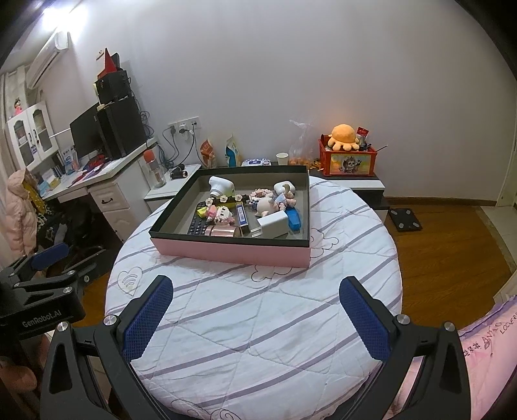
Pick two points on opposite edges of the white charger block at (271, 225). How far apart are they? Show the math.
True size ≈ 4.9 cm
Endpoints: (261, 229), (288, 220)
Apparent size = √((288 − 261)² + (229 − 220)²) = 28 px
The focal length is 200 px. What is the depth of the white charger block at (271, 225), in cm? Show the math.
Depth = focal length × true size / apparent size = 200 × 4.9 / 28 = 35.0 cm
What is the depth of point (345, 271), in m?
0.276
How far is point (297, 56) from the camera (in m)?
0.847
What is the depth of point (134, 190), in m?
1.069
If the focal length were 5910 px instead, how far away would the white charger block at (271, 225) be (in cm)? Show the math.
Depth = focal length × true size / apparent size = 5910 × 4.9 / 28 = 1034.3 cm
